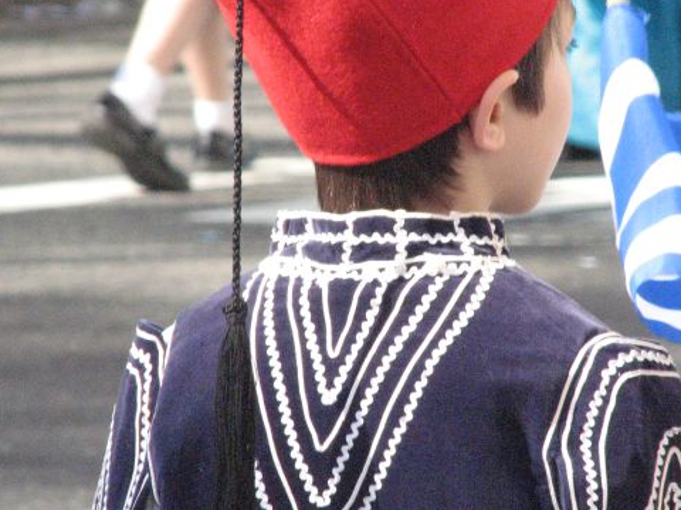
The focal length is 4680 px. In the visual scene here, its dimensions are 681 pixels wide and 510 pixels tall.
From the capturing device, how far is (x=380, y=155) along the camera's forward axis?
3656 mm

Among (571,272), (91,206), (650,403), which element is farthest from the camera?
(91,206)

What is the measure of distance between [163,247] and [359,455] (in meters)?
8.74

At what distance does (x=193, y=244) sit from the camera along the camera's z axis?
40.5 feet

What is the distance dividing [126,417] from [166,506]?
0.14m

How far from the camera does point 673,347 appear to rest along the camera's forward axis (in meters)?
9.98

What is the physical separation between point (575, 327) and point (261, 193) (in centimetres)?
1037

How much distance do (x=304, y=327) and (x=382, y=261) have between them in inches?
3.4

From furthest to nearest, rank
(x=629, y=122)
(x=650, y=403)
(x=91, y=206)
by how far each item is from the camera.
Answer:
(x=91, y=206)
(x=629, y=122)
(x=650, y=403)

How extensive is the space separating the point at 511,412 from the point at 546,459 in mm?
68

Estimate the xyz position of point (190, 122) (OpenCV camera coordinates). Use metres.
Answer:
(-0.55, -0.49, 17.11)

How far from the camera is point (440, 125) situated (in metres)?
3.61

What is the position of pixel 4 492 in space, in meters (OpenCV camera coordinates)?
(-0.59, 0.42, 8.19)

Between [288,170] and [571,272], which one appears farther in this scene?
[288,170]

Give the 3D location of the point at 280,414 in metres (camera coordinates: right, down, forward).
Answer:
(-0.05, 0.12, 3.65)

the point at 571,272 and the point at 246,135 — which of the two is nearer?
the point at 571,272

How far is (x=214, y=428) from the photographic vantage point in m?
3.69

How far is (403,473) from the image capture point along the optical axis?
11.6 feet

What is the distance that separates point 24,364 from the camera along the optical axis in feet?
32.7

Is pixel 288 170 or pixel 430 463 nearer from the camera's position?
pixel 430 463

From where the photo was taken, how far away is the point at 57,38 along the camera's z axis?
22887 mm

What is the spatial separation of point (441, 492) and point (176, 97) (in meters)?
15.1

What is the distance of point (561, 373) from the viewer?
3.47m
